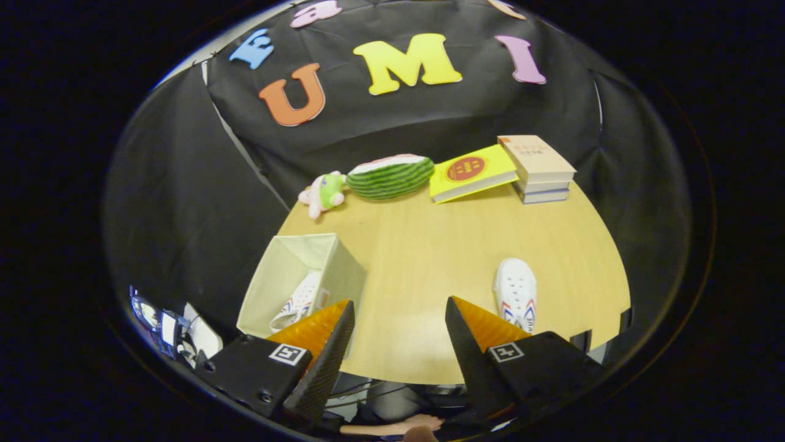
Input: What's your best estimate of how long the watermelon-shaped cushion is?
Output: roughly 29.0 centimeters
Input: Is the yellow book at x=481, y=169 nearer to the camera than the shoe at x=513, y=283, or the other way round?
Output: the shoe
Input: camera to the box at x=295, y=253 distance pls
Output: roughly 45.5 centimeters
